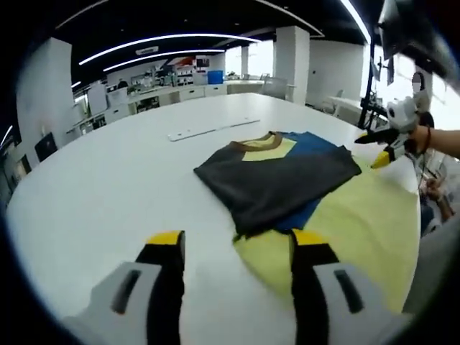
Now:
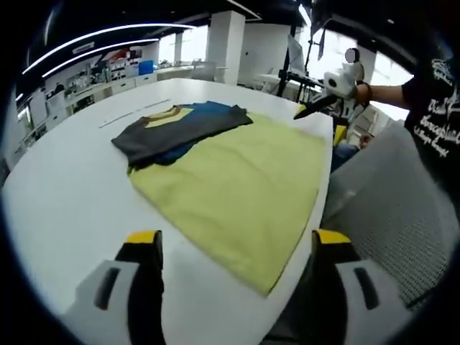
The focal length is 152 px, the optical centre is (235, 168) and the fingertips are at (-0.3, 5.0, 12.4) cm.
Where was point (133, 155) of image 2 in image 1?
[240, 213]
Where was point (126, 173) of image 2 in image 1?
[232, 239]
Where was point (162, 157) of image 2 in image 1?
[284, 222]
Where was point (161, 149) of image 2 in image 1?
[281, 209]
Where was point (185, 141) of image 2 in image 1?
[308, 198]
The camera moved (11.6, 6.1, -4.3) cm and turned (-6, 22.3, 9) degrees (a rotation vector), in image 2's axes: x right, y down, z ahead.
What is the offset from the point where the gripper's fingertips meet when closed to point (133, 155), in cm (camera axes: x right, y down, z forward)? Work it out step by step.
In image 1: (240, 213)
Lens distortion: too large to triangulate
Depth by eye: about 21.6 cm
Right of the camera: about -17.5 cm
Down from the camera: about -2.2 cm
From the fingertips = (right, down, depth) - fingertips = (-17.5, -2.2, 21.6) - (-0.3, 5.0, 12.4) = (-17.2, -7.2, 9.2) cm
Is that point where the fingertips would close? no
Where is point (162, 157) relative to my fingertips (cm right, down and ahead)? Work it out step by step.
In image 1: (284, 222)
Lens distortion: too large to triangulate
Depth by eye: about 22.7 cm
Right of the camera: about -12.0 cm
Down from the camera: about -1.9 cm
From the fingertips = (right, down, depth) - fingertips = (-12.0, -1.9, 22.7) - (-0.3, 5.0, 12.4) = (-11.7, -6.9, 10.3) cm
Is that point where the fingertips would close? no
